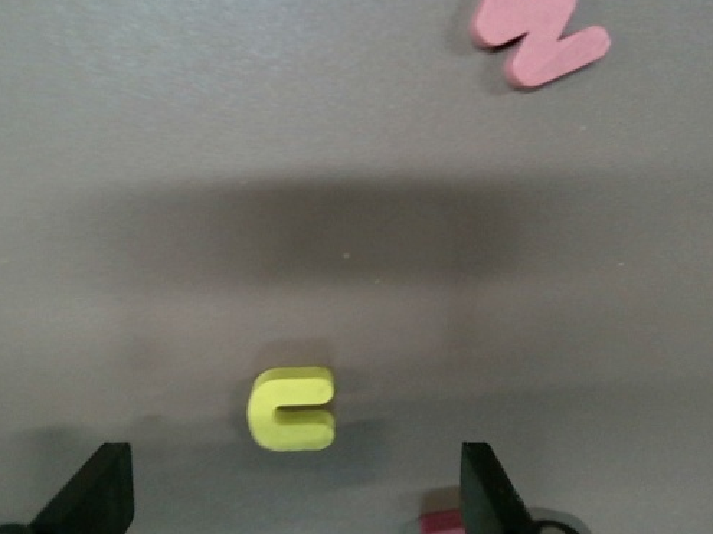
Quick one: depth of the point at column 281, row 406? Tell me briefly.
Around 16.5 cm.

Work out how far the point at column 690, row 246 is from the camera's viewpoint. Tell me briefly.
16.6 cm from the camera.

Kindly provide the distance between the point at column 61, row 459 and the point at column 281, row 406. Tell me briefly.
Best guess: 6.8 cm.

What's the depth to the point at column 61, row 459? Tell me briefly.
It's roughly 16.5 cm from the lens.

Let me check the distance from the point at column 690, row 246 to the point at column 362, row 446. Tell me briefly.
Estimated: 11.4 cm.

What distance is there between the point at column 169, row 254 and the point at column 262, row 396? Tell me briefly.
That's roughly 4.8 cm.

farther from camera: the point at column 412, row 524 or the point at column 169, row 254? Tell me briefly.
That would be the point at column 412, row 524.

